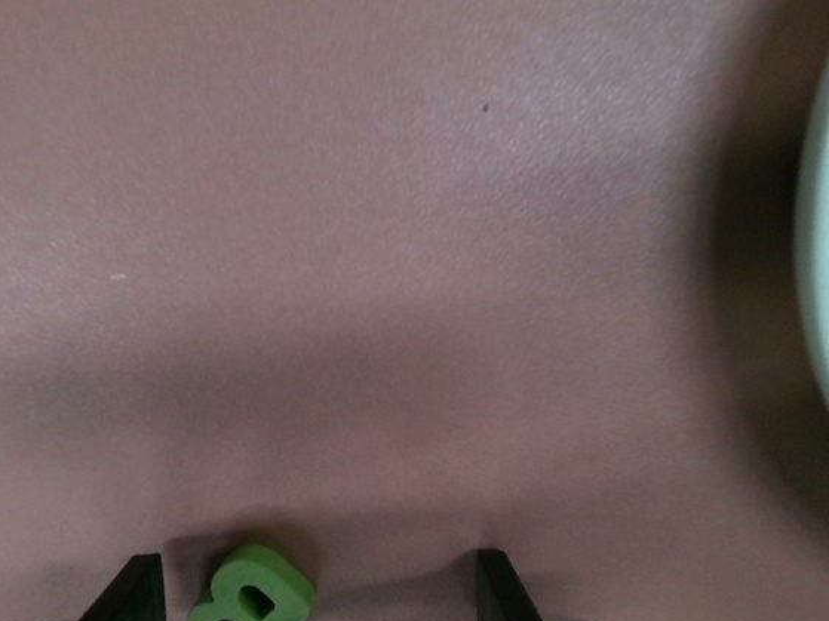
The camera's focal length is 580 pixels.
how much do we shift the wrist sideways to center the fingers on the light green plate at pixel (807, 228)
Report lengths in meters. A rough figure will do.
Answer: 0.09 meters to the right or so.
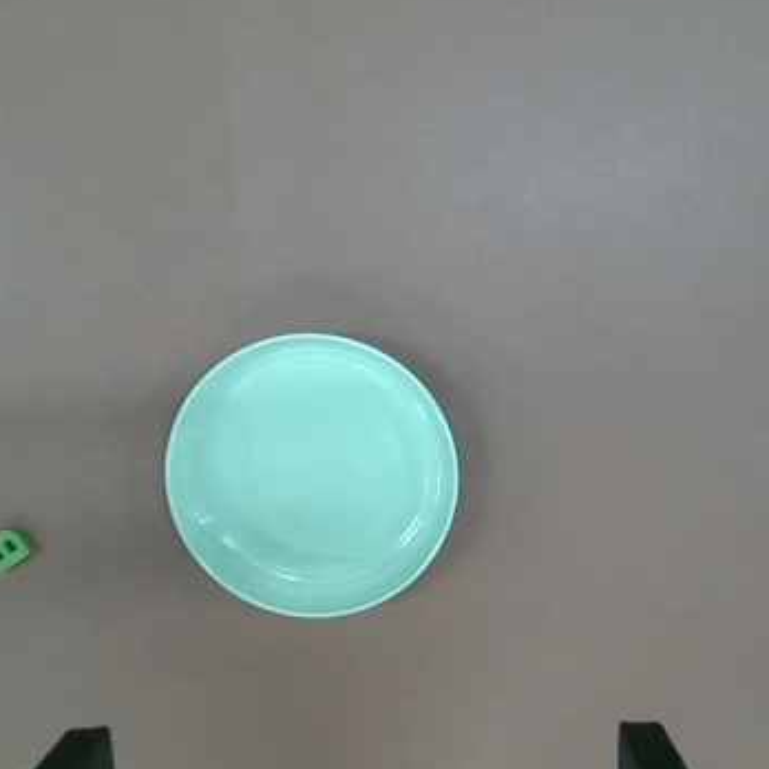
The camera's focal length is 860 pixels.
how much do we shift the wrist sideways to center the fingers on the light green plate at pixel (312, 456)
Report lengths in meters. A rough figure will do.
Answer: 0.06 meters to the left or so.
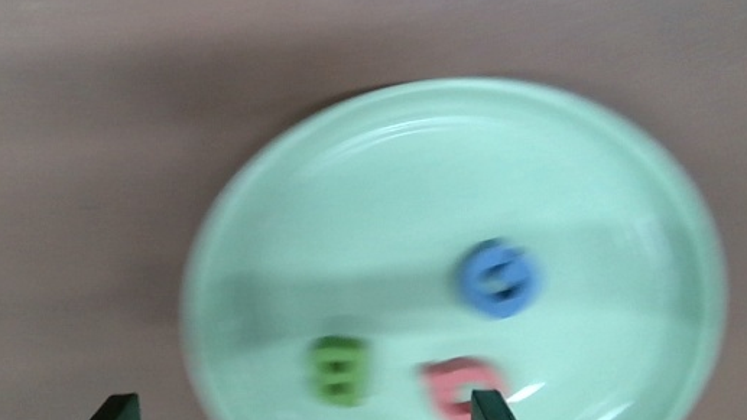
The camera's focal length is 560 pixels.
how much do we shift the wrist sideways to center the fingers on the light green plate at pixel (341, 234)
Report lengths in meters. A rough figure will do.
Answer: 0.01 meters to the right or so.
